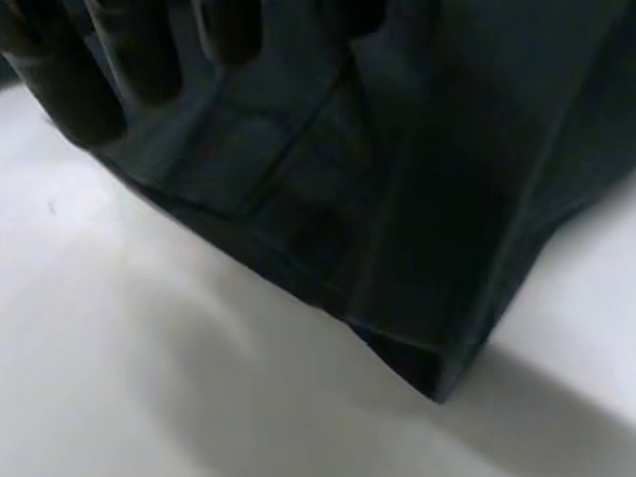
Prompt: What's the range from the camera to pixel column 14, row 302? Give it in centimeters. Return JSON.
Response: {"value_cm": 26.1}

Prompt: Tell me the distance between pixel column 604, row 426 and pixel column 283, row 316. Give it in centimeters. Return JSON.
Response: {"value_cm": 9.3}

Prompt: What distance separates pixel column 604, row 370 from the camera? Give it in centimeters. Return JSON.
Response: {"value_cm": 16.9}

Prompt: Between pixel column 191, row 431 and pixel column 27, row 199, what's the distance? Give it in centimeters. Return JSON.
Response: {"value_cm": 13.8}

